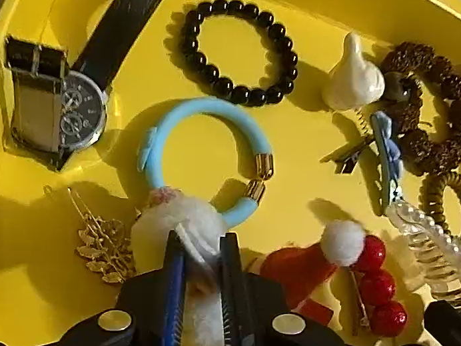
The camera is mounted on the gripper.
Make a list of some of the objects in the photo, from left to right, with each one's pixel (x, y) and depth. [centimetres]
1. gold leaf hair clip: [104, 247], 16.4 cm
2. light blue bracelet: [150, 155], 17.3 cm
3. red Santa hat: [300, 271], 13.8 cm
4. white ceramic figurine: [355, 83], 20.0 cm

